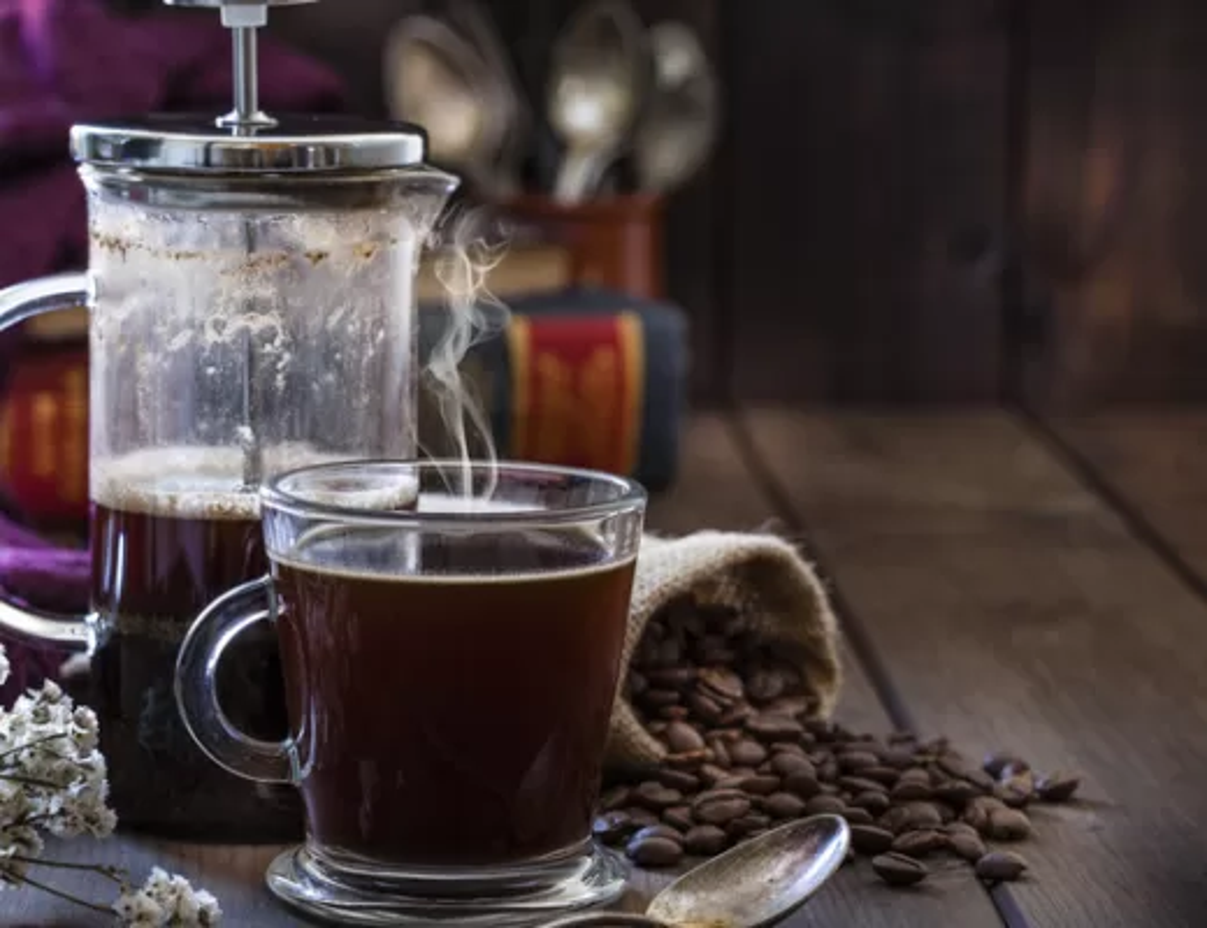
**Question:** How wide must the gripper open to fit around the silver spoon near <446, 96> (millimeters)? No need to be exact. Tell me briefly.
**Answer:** The breadth of the silver spoon near <446, 96> is about 35mm.

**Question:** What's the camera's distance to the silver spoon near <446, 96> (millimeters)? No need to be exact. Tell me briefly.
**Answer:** The silver spoon near <446, 96> has a depth from the camera of 1336mm.

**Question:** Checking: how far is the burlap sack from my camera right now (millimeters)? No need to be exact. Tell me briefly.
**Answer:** The camera is separated from the burlap sack by 823mm.

